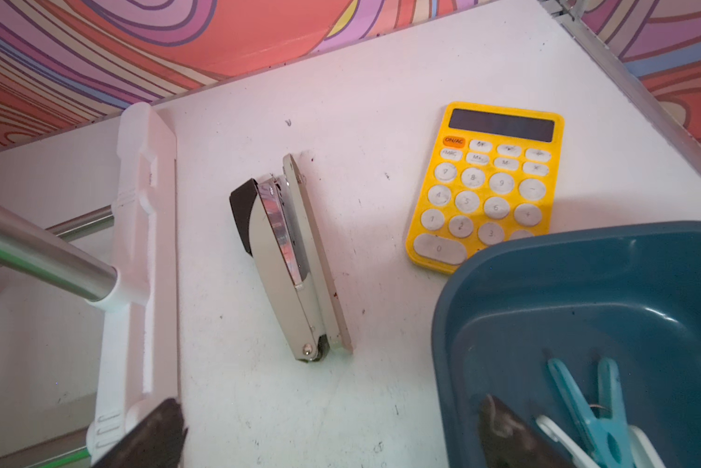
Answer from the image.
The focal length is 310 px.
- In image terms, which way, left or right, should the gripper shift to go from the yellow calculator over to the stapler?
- Left.
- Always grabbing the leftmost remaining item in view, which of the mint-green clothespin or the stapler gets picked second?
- The mint-green clothespin.
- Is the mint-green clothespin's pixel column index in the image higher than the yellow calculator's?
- Yes.
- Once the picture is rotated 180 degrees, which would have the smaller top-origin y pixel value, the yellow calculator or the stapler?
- The stapler.
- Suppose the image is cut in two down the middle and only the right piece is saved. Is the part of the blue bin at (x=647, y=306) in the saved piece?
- Yes.
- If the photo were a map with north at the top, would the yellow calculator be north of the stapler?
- Yes.
